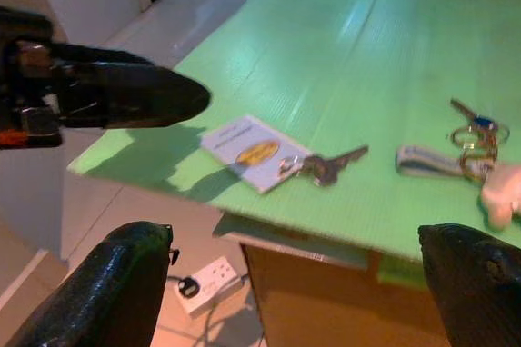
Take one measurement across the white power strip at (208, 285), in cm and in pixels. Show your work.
Actual size ≈ 13.4 cm
Edge pixels: (180, 302), (234, 271)
Size in pixels = sqrt((234 - 180)^2 + (302 - 271)^2) = 62 px
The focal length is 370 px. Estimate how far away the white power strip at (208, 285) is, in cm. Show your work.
Depth = focal length * actual size / size in pixels = 370 * 13.4 / 62 = 80.0 cm
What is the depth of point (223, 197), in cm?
23.9
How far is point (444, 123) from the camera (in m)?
0.27
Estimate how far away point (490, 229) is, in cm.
20.5
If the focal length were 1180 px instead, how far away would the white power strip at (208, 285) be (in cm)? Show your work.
Depth = focal length * actual size / size in pixels = 1180 * 13.4 / 62 = 255.0 cm
